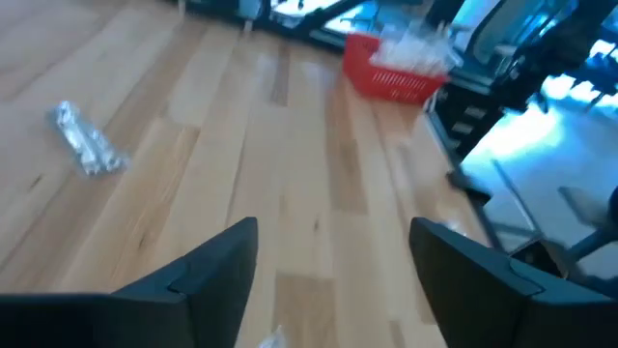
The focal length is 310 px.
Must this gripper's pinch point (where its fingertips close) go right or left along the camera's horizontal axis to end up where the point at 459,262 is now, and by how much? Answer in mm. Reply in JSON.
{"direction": "right", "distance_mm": 27}

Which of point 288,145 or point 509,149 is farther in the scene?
point 509,149

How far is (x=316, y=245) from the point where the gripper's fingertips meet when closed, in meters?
0.16

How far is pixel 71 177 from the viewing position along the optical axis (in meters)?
0.24

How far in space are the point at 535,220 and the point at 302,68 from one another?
2094mm

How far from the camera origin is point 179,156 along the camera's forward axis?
285mm

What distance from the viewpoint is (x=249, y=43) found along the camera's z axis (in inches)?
19.34

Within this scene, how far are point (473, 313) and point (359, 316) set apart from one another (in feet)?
0.57

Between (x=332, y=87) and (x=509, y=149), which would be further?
(x=509, y=149)

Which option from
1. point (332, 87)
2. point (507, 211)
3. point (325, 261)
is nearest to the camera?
point (325, 261)

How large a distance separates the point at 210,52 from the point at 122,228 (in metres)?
0.30

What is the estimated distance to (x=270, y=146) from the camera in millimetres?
335

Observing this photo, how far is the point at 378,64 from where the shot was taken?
45.2cm

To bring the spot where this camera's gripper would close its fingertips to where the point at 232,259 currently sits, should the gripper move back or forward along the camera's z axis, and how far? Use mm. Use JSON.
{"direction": "back", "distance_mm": 32}

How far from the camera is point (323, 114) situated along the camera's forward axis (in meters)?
0.41

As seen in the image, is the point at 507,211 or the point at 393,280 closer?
the point at 393,280

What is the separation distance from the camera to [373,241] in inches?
11.29

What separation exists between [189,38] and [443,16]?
16.31 inches

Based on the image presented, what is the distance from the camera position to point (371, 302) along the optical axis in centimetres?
24.3

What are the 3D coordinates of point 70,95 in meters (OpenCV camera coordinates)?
(-0.229, -0.078, 0.294)

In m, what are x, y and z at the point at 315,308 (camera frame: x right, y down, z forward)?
(0.003, 0.095, 0.225)

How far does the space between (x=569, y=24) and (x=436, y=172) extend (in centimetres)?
40.3

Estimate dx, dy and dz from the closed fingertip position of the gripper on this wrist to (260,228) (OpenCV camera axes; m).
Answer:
(-0.052, 0.023, 0.149)

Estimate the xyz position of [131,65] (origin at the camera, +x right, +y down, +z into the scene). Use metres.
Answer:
(-0.207, -0.129, 0.358)

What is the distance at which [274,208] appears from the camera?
10.95 inches

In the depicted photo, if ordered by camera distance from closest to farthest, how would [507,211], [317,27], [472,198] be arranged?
[472,198]
[317,27]
[507,211]
